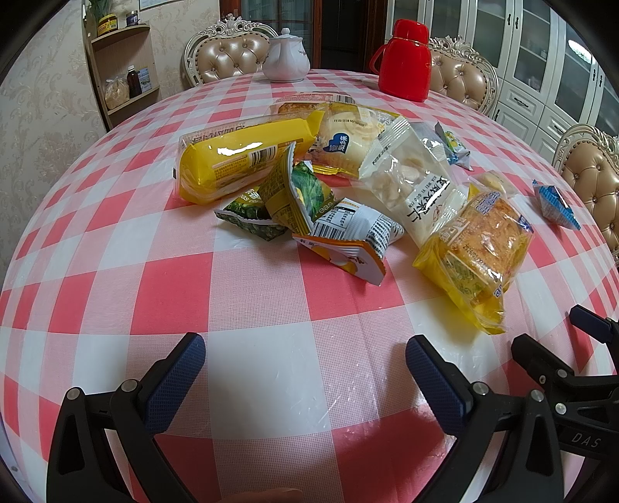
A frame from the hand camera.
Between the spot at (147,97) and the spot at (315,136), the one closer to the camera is the spot at (315,136).
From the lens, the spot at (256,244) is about 154 mm away.
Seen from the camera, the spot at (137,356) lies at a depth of 105 mm.
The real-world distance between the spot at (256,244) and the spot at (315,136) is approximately 100 mm.
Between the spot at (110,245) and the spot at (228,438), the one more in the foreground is the spot at (228,438).
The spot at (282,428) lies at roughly 90 mm from the camera.
